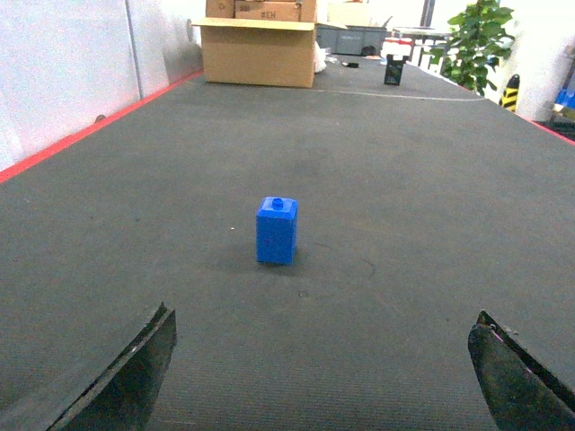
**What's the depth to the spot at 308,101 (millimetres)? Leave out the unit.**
1286

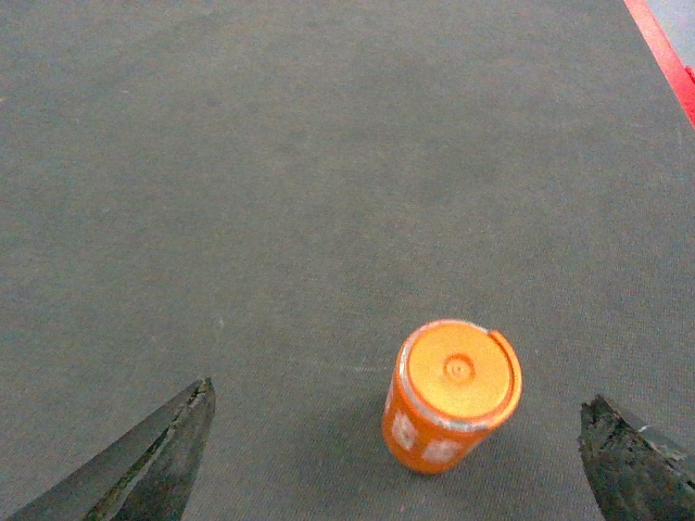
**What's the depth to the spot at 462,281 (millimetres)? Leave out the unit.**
277

